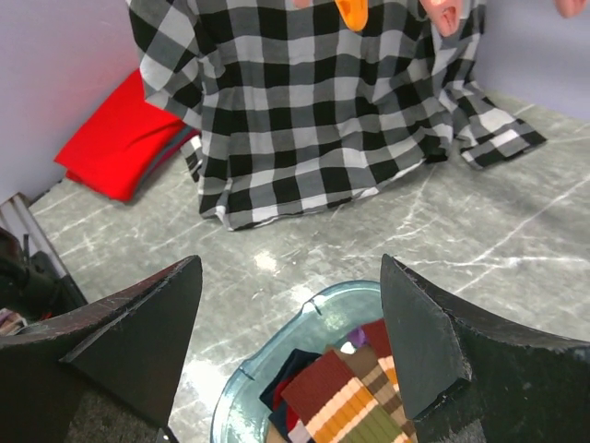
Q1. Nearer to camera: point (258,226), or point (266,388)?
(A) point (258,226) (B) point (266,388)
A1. (B) point (266,388)

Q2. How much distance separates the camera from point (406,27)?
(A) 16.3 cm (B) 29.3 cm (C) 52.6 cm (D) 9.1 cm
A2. (C) 52.6 cm

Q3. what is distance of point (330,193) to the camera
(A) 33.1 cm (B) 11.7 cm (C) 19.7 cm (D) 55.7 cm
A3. (D) 55.7 cm

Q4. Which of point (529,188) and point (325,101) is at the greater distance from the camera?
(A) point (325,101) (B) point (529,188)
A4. (A) point (325,101)

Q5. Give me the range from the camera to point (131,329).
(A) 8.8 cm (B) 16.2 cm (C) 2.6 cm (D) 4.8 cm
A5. (A) 8.8 cm

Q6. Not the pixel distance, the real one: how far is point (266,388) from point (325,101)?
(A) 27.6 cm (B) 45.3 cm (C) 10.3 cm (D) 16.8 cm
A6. (B) 45.3 cm

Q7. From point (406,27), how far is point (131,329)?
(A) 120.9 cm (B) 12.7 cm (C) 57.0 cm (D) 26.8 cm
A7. (C) 57.0 cm

